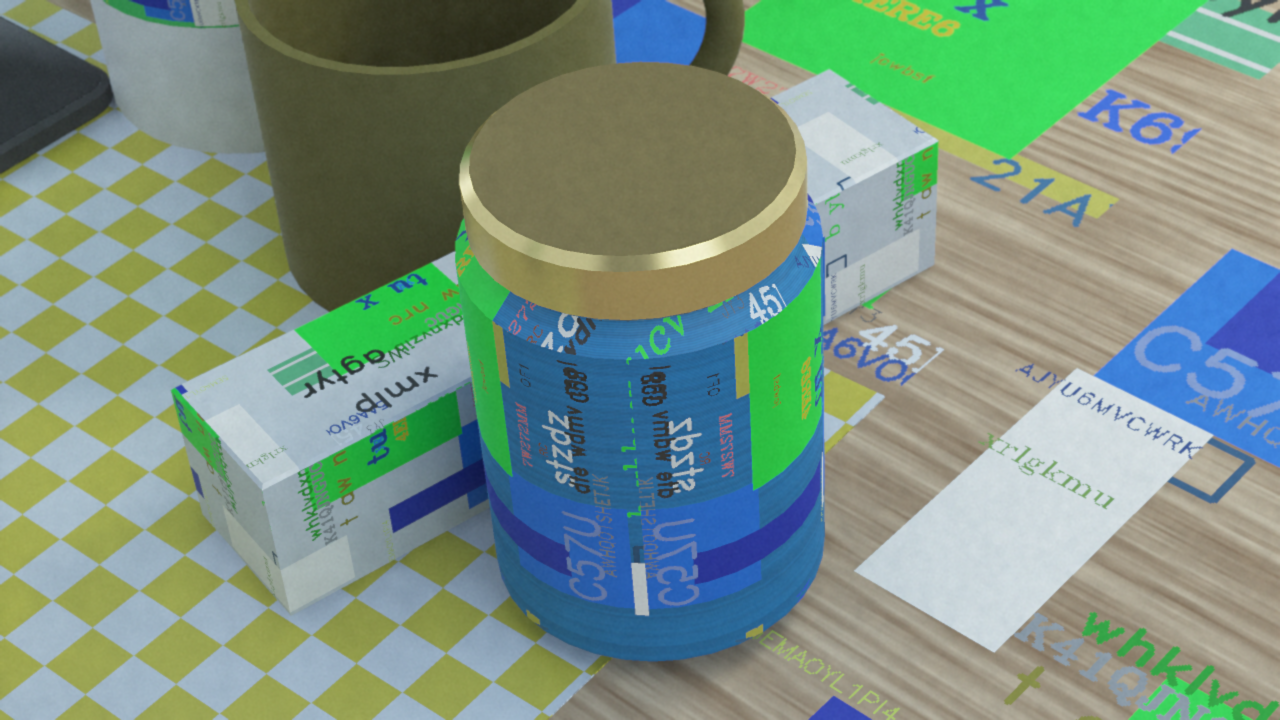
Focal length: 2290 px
From where the picture was taken, pixel (651,269) is about 40.1 cm away.
From where the picture was taken, the jar @ (647,356) is about 41.1 cm away.
From where the picture was taken, pixel (1051,201) is about 58.2 cm away.
